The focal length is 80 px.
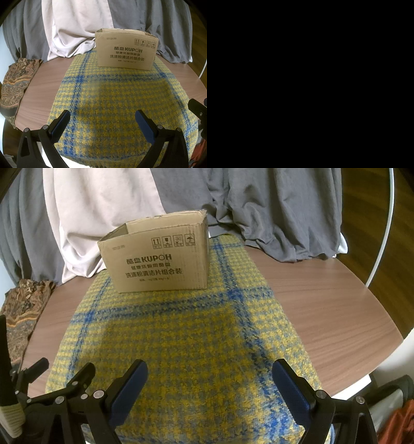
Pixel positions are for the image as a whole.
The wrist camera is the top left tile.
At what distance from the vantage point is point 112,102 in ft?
0.708

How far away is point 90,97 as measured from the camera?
0.233 m

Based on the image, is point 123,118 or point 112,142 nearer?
point 112,142

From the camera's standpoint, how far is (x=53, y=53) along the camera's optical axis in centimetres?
46.3

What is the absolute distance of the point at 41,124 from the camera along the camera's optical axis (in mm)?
176

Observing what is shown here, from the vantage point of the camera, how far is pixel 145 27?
0.378 metres

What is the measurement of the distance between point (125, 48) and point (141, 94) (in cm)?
16.5

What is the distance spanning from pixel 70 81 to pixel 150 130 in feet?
0.969

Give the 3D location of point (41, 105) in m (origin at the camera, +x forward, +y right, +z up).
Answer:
(0.224, -0.226, -0.065)

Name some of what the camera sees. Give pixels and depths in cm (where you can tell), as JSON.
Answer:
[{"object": "open cardboard box", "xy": [127, 50], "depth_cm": 25.6}, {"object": "round wooden table", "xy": [42, 90], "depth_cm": 27.6}, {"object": "brown patterned cloth", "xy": [15, 82]}]

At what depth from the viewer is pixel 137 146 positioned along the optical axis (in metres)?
0.128

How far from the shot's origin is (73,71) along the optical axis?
335 mm

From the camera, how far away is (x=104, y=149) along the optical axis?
0.135 metres

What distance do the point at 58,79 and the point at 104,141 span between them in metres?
0.300

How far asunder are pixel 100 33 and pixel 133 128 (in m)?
0.298

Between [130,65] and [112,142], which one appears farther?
[130,65]

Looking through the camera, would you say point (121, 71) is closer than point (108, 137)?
No

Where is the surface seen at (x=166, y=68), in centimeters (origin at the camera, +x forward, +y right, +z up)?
(31.1, 34.0, 10.1)
